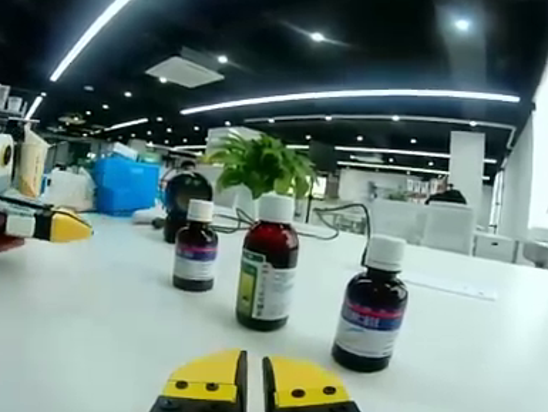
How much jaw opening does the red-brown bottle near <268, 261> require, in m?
Roughly 0.046 metres.
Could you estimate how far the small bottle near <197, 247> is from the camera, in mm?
Somewhere near 312 millimetres.
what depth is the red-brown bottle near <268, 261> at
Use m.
It's roughly 0.239 metres from the lens.
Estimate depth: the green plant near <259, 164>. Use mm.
Estimated at 970 millimetres.
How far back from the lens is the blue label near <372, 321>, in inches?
The camera is 7.3 inches from the blue label near <372, 321>.
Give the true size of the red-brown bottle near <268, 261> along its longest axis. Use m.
Around 0.115 metres, longest side.
